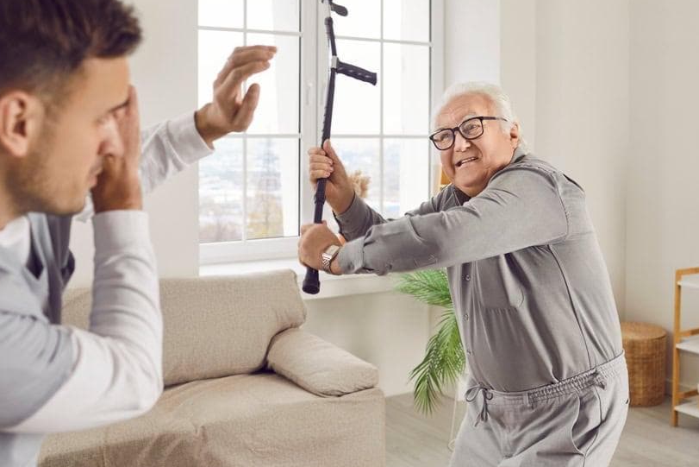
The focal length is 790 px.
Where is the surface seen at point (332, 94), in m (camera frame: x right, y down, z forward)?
(-0.04, -0.36, 2.04)

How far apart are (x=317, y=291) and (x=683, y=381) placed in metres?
3.09

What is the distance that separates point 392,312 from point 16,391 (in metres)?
3.49

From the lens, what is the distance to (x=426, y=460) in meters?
3.42

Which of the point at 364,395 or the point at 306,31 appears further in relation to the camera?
the point at 306,31

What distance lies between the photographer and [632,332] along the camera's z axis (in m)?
4.25

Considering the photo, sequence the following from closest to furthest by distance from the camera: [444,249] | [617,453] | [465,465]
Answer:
[444,249] → [465,465] → [617,453]

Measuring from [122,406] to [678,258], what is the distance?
403 centimetres

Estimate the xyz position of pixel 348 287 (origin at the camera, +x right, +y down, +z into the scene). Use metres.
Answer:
(0.00, 0.27, 3.90)

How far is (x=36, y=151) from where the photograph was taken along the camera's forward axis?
79 cm

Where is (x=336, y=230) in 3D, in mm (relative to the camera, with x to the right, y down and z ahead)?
(-71, -19, 4304)

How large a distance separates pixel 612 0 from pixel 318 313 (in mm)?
2434

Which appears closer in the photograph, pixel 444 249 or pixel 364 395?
pixel 444 249

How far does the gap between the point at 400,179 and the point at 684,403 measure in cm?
187

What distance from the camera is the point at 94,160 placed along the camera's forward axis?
85cm

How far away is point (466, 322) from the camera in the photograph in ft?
6.46

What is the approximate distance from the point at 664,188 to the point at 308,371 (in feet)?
8.19

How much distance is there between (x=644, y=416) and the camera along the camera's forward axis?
4030 mm

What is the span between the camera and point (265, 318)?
3.24 m

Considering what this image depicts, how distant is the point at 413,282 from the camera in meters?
3.77

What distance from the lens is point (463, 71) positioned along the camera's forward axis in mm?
4412

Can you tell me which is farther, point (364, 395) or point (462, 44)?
point (462, 44)

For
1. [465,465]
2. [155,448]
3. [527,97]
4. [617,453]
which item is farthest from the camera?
[527,97]
